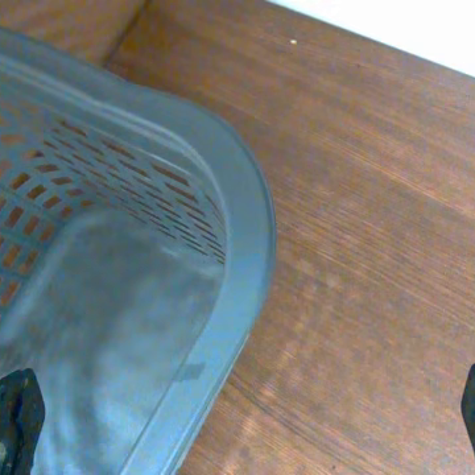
How far does the TCP still need to travel forward to reach the level of the grey basket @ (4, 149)?
1. 442 mm
2. 266 mm
3. 160 mm
Answer: 2
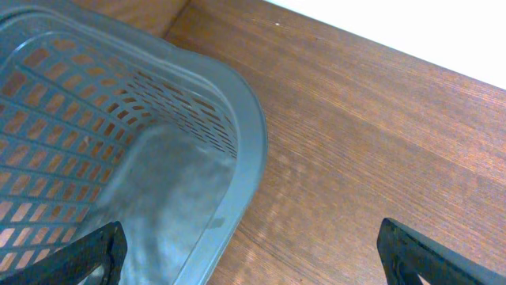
How far does the TCP still need to travel forward to reach the level of the grey basket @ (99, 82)?
1. 158 mm
2. 274 mm
Answer: 2
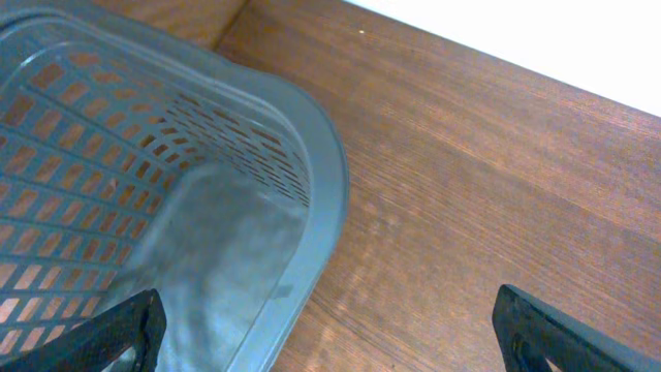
How far does the TCP still need to travel forward to reach the level of the grey basket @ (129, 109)?
1. 275 mm
2. 139 mm
Answer: 1
